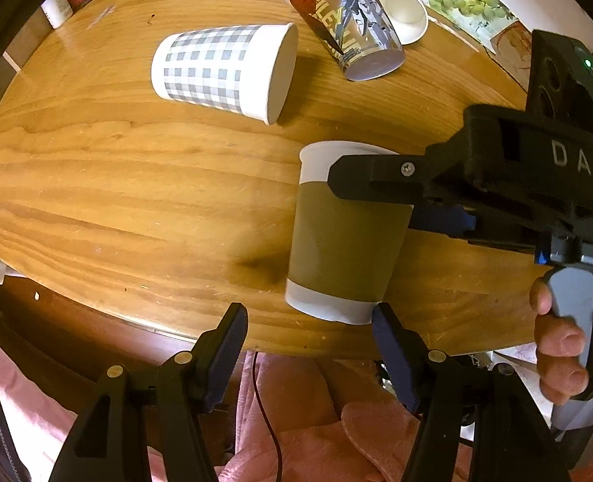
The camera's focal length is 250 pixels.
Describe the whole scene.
Several cups, some lying on their sides, are on a wooden table with a curved edge. Black gripper parts reach in from the bottom and right, and a hand grips a grey handle at the right. Pink fabric is visible below the table's edge.
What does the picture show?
A black gripper is over a wooden table with several cups on it, while a person's hand holds a grey handle at the right.
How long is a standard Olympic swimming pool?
50 metres
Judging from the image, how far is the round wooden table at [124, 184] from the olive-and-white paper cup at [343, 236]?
approx. 153 mm
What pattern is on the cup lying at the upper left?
Grey and white checks
